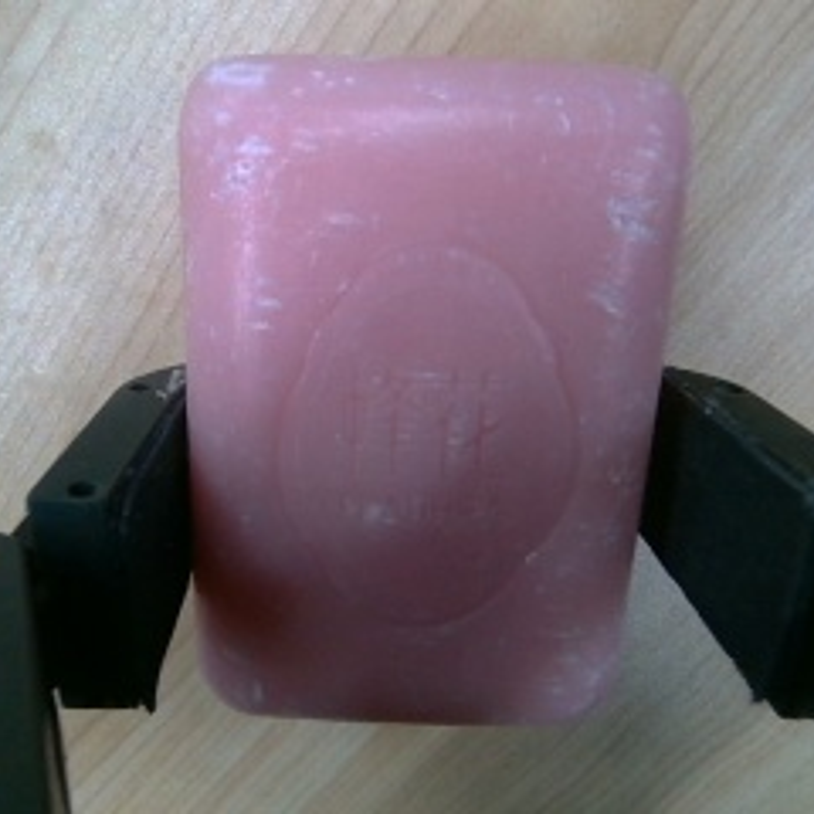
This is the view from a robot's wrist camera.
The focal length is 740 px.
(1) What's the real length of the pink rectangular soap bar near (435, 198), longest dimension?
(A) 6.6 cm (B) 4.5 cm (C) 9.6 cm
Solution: A
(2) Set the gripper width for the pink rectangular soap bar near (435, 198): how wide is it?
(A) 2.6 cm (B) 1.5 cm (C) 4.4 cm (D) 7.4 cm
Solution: C
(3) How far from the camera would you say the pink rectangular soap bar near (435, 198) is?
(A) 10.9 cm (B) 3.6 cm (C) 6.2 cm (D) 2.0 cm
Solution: C
